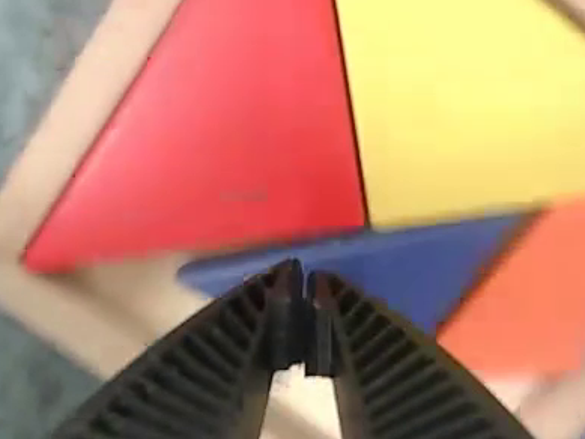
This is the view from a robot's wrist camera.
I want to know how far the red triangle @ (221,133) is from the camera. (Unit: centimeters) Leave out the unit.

12.4

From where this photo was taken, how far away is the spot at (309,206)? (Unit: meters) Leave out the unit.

0.127

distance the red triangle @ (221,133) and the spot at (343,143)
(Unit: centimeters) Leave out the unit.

2.2

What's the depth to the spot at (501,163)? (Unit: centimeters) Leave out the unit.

12.1

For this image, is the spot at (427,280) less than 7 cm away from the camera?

no

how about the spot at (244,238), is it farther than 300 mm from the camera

no

